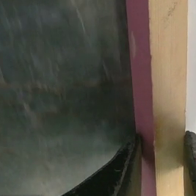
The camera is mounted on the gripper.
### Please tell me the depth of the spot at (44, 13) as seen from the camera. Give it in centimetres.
About 11.3 cm

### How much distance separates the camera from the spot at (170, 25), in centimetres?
About 11.1 cm

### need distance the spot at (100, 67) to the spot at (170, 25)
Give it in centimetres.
About 3.3 cm

